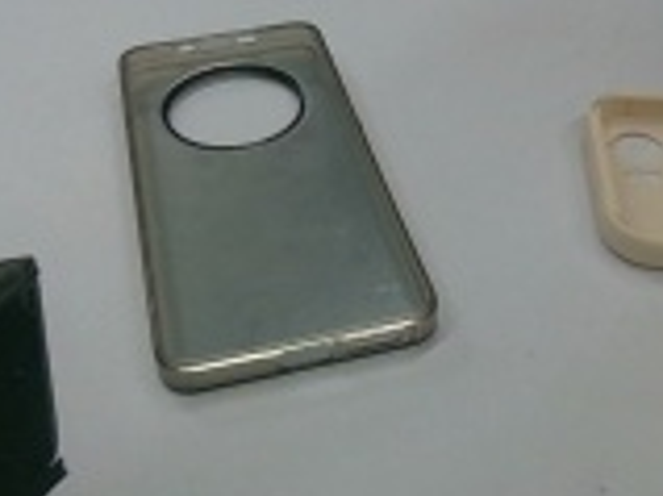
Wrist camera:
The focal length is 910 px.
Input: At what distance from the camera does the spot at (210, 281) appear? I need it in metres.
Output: 0.277
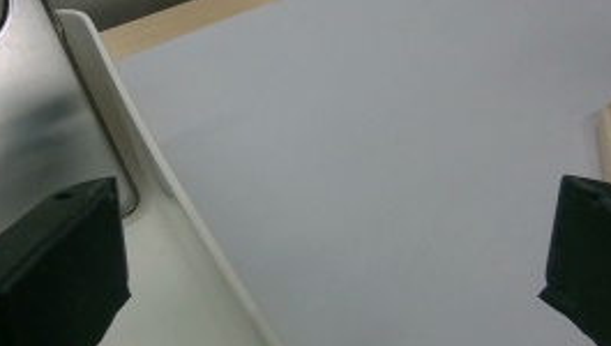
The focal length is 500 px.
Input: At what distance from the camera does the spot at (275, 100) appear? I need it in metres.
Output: 0.339
